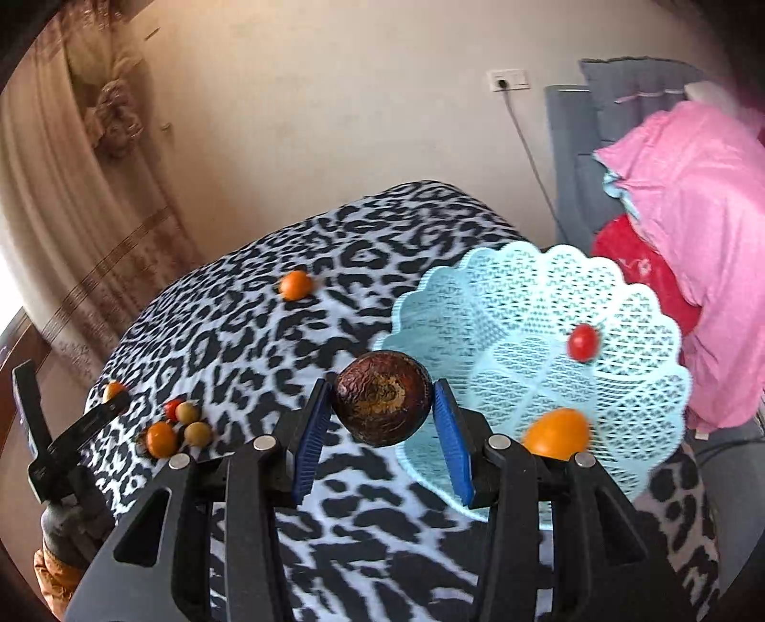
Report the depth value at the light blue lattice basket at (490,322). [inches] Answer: 9.5 in
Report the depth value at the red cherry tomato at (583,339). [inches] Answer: 7.1 in
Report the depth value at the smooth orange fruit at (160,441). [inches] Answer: 8.9 in
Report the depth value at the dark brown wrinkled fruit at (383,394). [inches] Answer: 4.3 in
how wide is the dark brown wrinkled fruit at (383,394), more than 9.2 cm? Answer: No
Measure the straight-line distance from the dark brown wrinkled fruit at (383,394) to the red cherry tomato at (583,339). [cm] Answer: 16.6 cm
